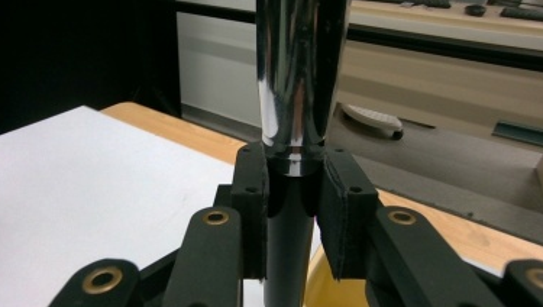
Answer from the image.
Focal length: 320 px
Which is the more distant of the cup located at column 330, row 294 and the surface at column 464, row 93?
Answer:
The surface at column 464, row 93.
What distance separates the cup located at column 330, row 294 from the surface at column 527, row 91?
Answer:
Approximately 48.0 inches.
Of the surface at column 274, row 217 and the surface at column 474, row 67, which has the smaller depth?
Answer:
The surface at column 274, row 217.
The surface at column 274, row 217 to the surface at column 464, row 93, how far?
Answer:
Approximately 51.8 inches.
